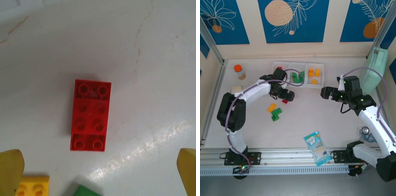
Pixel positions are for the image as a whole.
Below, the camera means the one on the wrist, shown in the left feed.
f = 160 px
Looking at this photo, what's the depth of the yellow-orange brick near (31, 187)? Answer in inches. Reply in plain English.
Measured from the camera, the yellow-orange brick near (31, 187) is 5.9 inches away.
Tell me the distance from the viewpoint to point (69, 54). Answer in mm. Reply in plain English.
From the lens, point (69, 54) is about 152 millimeters away.
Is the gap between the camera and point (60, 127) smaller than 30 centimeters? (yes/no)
Yes
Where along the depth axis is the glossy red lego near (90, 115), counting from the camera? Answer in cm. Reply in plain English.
Relative to the camera, the glossy red lego near (90, 115) sits at a depth of 14.2 centimeters.
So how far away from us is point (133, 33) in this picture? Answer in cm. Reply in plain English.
Point (133, 33) is at a depth of 15.8 centimeters.
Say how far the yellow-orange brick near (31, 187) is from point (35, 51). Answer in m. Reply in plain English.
Straight-line distance, the yellow-orange brick near (31, 187) to point (35, 51): 0.128 meters.
